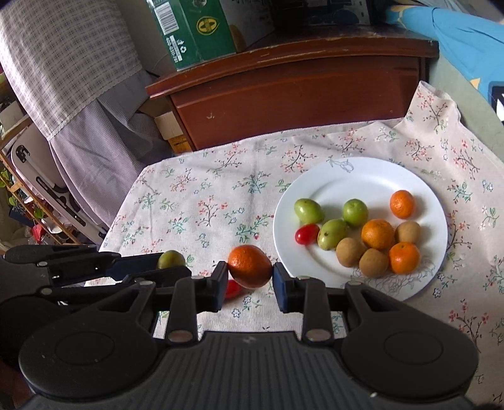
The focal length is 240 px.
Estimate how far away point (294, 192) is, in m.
0.294
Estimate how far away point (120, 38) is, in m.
0.449
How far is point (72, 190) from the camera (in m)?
0.608
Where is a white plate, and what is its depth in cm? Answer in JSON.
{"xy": [370, 180], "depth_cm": 27.7}
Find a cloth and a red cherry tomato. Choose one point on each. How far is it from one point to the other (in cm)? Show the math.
Cloth: pixel (202, 204), depth ≈ 35.5 cm
Red cherry tomato: pixel (307, 234), depth ≈ 23.9 cm
Gap across the image ≈ 13.7 cm
Depth gap = 35.5 − 23.9 = 11.6 cm
Straight-line distance = √(gap across the image² + depth gap²) = √(13.7² + 11.6²) = 18.0 cm
